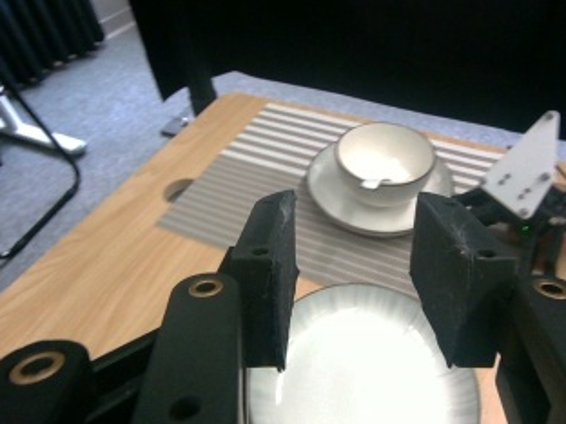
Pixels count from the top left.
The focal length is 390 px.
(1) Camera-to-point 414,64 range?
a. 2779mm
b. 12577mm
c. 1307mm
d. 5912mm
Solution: c
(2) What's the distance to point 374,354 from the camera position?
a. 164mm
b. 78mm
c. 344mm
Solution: c
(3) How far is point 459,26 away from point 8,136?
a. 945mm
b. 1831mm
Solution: b
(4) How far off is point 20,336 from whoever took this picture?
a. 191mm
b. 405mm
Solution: b
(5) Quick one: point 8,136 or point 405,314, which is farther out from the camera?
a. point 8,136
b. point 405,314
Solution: a
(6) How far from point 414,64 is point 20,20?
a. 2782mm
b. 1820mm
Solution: b
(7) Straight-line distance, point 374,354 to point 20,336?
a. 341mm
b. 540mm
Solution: a
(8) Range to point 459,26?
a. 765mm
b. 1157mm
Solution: b
